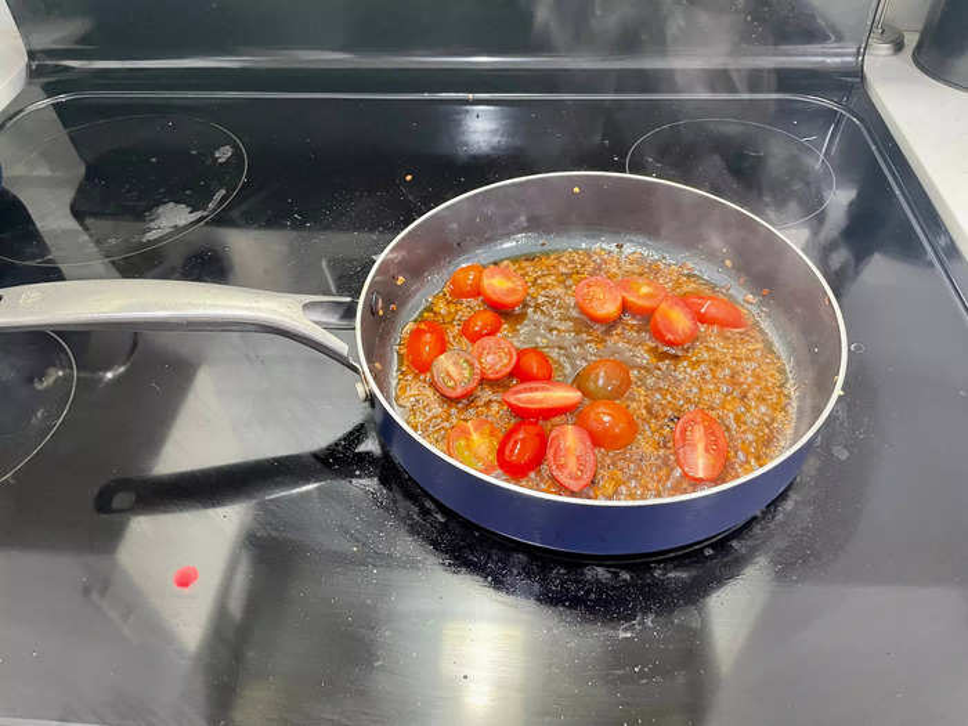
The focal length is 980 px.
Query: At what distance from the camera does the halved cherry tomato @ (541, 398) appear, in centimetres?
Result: 54.6 centimetres
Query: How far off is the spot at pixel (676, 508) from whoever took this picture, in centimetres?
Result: 45.7 centimetres
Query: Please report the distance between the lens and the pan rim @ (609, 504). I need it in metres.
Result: 0.450 metres
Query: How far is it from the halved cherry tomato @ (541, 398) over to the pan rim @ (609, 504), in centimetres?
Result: 10.8 centimetres
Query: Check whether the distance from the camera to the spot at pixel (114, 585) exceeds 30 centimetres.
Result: yes
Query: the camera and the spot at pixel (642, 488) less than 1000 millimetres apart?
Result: yes
